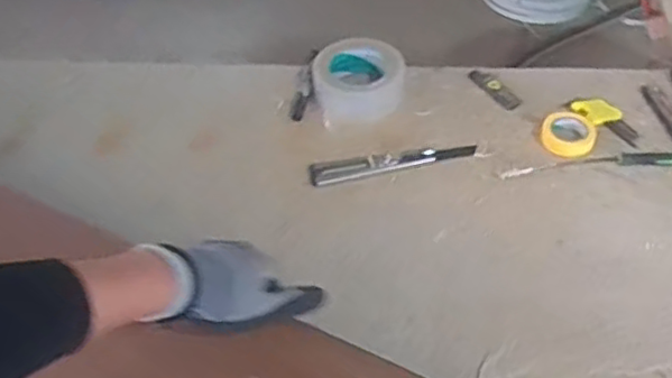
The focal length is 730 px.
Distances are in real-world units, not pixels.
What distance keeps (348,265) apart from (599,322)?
256mm

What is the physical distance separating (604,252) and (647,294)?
6.0cm

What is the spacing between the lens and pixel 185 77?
960 mm

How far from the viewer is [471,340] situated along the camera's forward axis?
68.8cm

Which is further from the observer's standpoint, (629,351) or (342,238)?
(342,238)

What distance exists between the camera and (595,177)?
0.812 metres

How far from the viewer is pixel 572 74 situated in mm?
919

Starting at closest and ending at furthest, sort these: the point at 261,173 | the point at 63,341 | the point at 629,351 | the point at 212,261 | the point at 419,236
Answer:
the point at 63,341
the point at 212,261
the point at 629,351
the point at 419,236
the point at 261,173

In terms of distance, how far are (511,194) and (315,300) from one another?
0.903 ft

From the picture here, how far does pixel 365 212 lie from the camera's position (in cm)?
80.3

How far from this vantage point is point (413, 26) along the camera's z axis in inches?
97.06

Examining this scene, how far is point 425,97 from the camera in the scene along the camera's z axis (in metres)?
0.912

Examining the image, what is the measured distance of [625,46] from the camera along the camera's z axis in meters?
2.244

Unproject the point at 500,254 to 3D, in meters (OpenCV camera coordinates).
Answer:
(0.170, 0.067, 0.741)

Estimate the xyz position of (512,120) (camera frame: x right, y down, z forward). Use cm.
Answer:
(21.6, -8.4, 87.4)

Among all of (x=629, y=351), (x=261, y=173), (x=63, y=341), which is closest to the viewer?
(x=63, y=341)

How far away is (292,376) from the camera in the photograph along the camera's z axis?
0.617 meters

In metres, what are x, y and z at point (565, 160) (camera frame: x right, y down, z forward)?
(0.269, -0.033, 0.831)

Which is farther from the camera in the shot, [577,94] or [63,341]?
[577,94]

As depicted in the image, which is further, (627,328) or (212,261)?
(627,328)

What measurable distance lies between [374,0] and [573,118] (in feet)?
5.653

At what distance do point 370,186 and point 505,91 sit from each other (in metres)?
0.227

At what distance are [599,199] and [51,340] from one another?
1.870ft
